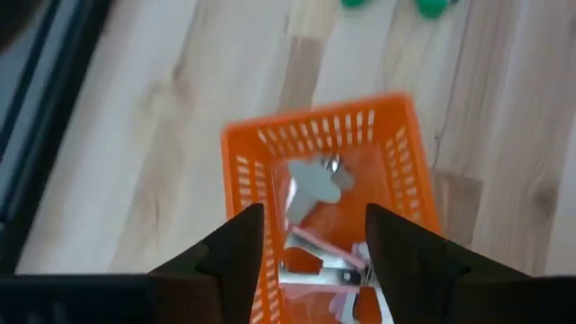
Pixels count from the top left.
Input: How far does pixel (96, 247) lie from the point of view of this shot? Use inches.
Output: 10
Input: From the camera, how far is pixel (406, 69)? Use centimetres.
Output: 22
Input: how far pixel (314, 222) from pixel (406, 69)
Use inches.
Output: 5
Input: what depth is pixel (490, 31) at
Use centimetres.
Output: 21
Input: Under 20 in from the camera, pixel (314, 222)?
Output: Yes
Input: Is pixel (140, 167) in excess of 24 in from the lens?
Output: No
